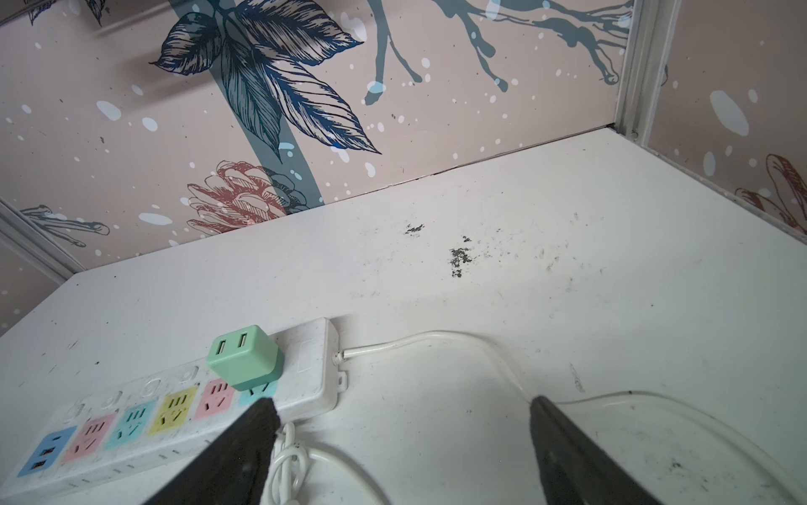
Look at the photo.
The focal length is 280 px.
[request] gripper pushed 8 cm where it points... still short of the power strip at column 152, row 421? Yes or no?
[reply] yes
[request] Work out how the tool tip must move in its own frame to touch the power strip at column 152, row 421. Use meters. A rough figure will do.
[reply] 0.22 m left, 0.15 m down, 0.10 m forward
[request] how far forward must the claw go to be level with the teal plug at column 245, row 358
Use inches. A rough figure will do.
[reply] 4 in
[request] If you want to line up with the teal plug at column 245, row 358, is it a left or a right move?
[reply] left
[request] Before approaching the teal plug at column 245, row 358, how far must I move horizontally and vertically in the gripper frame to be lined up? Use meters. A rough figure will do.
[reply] 0.12 m left, 0.08 m down
